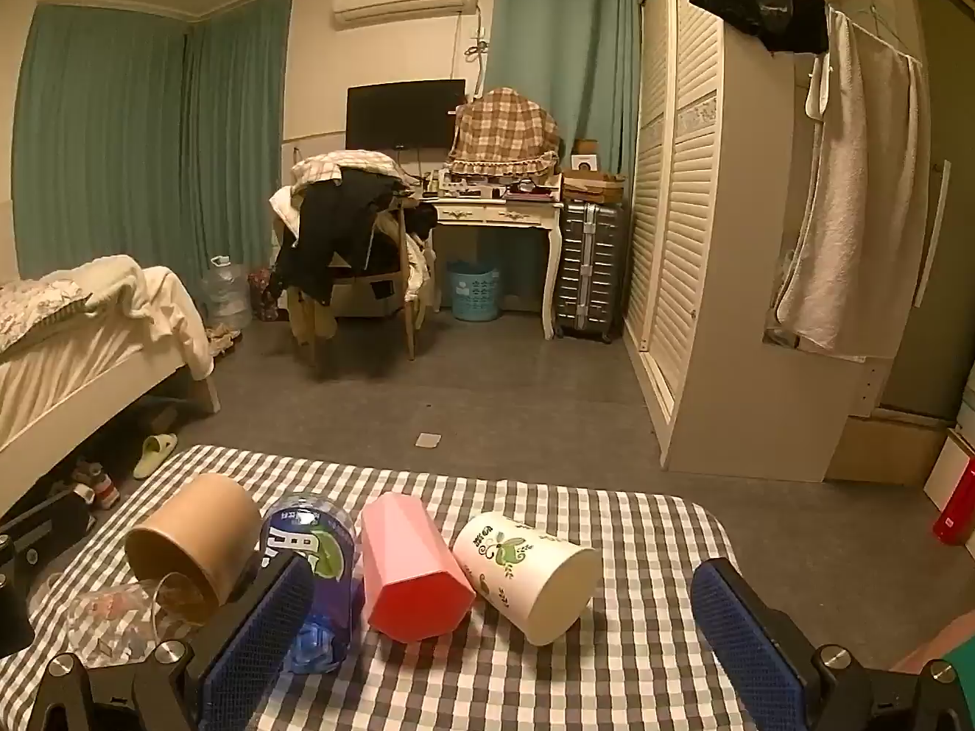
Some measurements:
<question>If the picture were mirrored horizontally, on which side of the brown paper cup at column 203, row 534 would the white paper cup at column 539, row 577 show up, left or right?
A) right
B) left</question>
<answer>B</answer>
<question>Is the brown paper cup at column 203, row 534 the wrong answer to 'which is more to the right in this image, the brown paper cup at column 203, row 534 or the white paper cup at column 539, row 577?'
A) no
B) yes</question>
<answer>B</answer>
